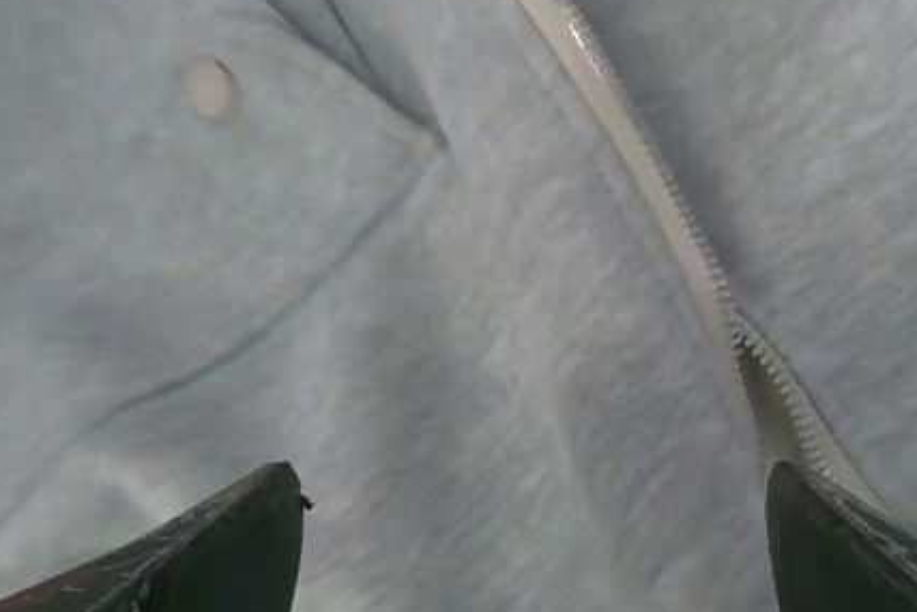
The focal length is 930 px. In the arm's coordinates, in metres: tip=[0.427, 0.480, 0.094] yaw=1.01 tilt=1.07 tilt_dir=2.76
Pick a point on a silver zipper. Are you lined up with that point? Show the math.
Silver zipper: pixel (658, 196)
Where the gripper would land if lowered straight down: (617, 490)
Offset right in the image: about 0.015 m
Offset up in the image: about 0.058 m
Image right, in the arm's axes = (cos(yaw), sin(yaw)) = (cos(1.01), sin(1.01)) = (0.532, 0.847)
Image up, in the arm's axes = (-sin(yaw), cos(yaw)) = (-0.847, 0.532)
Move = offset right * image right + offset up * image up = 0.015 * (0.532, 0.847) + 0.058 * (-0.847, 0.532) = (-0.041, 0.044) m
Goal = tip + move = (0.427, 0.480) + (-0.041, 0.044) = (0.386, 0.524) m
Distance to move = sqrt((-0.041)^2 + 0.044^2) = 0.060 m
Lined up (within 0.02 m)? 0.060 >= 0.02, so no
